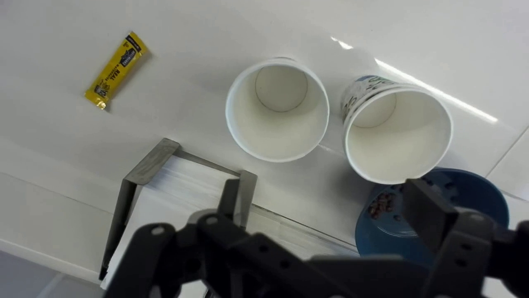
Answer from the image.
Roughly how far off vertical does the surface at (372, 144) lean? 1 deg
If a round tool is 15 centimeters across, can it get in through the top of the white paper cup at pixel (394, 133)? no
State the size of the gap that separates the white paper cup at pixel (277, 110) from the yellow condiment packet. 11 centimeters
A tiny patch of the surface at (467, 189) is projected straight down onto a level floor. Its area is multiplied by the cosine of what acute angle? 61 deg
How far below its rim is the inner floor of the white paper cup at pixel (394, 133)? 12 centimeters
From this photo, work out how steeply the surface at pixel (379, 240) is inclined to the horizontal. 59 deg
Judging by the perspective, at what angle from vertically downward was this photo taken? 26 deg
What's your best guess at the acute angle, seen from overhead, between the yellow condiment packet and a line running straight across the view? 46 deg
